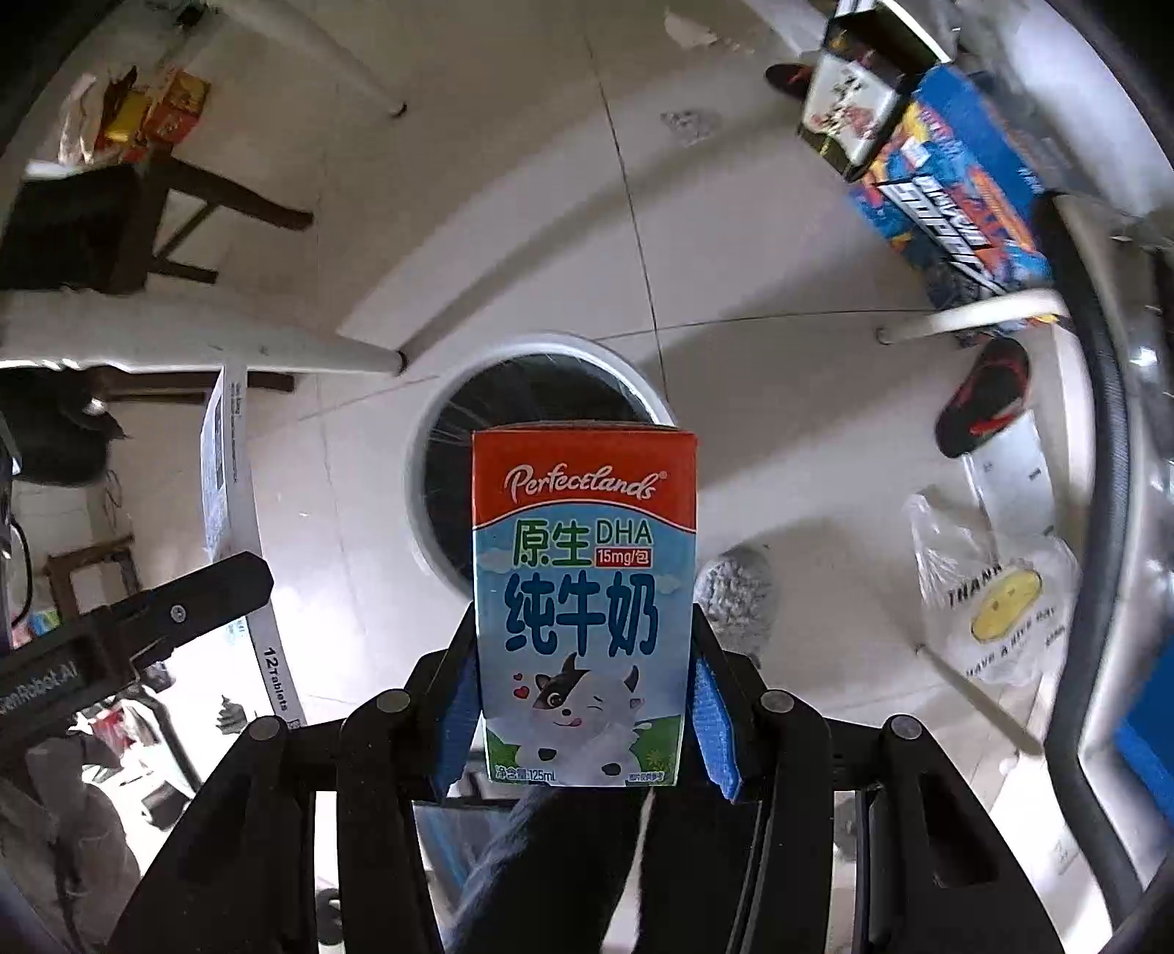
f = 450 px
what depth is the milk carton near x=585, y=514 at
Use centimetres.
9.6 cm.

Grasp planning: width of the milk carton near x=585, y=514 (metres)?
0.048 m.

